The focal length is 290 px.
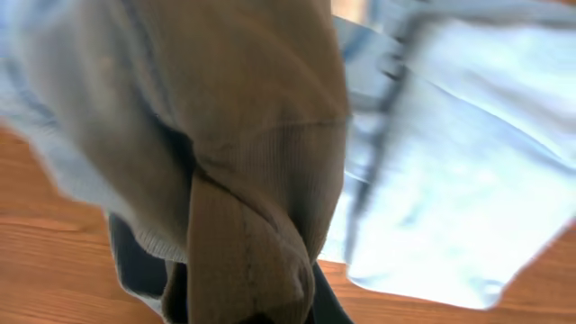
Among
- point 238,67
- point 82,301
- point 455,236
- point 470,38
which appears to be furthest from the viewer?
point 82,301

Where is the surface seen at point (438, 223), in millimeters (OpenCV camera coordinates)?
(121, 49, 234)

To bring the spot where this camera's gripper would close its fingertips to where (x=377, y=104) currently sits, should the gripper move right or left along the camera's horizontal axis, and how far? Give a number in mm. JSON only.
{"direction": "right", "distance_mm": 58}

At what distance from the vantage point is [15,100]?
20.8 centimetres

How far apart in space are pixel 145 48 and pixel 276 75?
7.0 cm

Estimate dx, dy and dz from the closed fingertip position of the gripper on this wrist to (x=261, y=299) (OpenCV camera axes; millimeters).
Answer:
(-5, -4, -32)

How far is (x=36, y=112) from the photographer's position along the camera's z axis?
8.00 inches

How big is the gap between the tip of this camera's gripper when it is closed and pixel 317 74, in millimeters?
88

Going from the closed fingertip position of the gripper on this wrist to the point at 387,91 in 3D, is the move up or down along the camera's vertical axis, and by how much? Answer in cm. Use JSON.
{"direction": "up", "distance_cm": 7.9}

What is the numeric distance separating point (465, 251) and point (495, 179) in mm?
74

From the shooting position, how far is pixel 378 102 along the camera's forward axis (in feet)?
0.614

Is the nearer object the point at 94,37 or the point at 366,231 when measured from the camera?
the point at 94,37

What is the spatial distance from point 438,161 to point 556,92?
0.075 m

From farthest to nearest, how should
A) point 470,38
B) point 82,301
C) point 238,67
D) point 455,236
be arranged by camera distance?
point 82,301 → point 455,236 → point 470,38 → point 238,67

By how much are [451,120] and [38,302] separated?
0.508m

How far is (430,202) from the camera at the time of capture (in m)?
0.224

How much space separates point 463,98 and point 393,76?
4.7 centimetres

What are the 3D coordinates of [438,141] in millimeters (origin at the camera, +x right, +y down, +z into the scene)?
(101, -14, 197)

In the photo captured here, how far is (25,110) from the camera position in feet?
0.684

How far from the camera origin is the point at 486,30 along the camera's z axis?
160mm

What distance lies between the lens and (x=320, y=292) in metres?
0.067

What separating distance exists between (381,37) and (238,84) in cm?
9.5

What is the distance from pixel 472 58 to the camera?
168 mm

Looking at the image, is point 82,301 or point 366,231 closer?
point 366,231

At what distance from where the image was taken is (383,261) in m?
0.263

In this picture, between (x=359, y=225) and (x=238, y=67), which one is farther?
(x=359, y=225)

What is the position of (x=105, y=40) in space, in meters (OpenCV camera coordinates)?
(-0.102, -0.068, 0.161)
